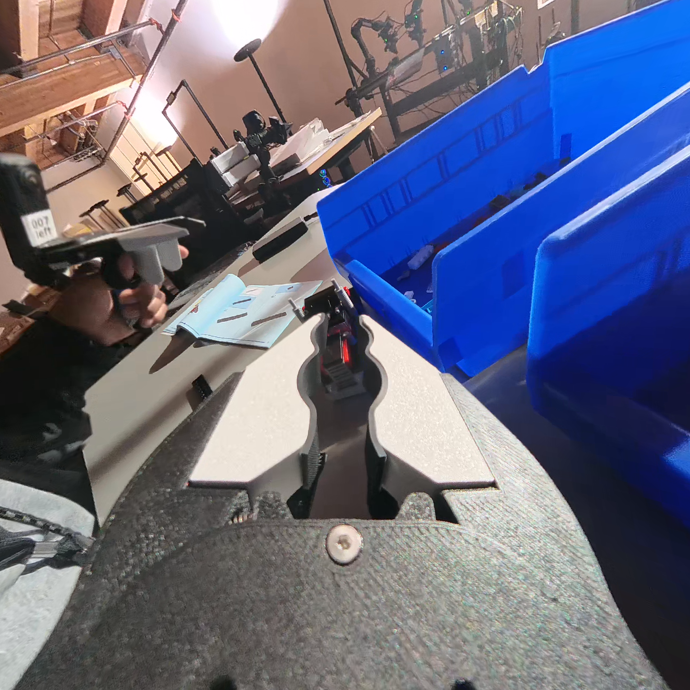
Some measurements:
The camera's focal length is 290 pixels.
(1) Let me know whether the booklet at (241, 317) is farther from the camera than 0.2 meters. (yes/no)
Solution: Yes.
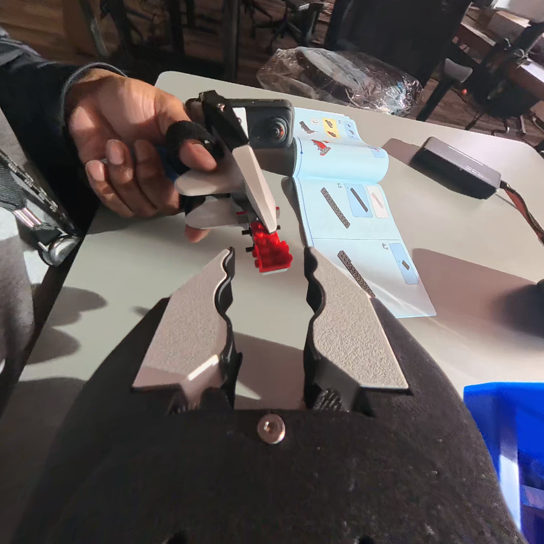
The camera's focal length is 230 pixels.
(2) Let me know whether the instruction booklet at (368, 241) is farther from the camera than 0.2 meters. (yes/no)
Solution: Yes.
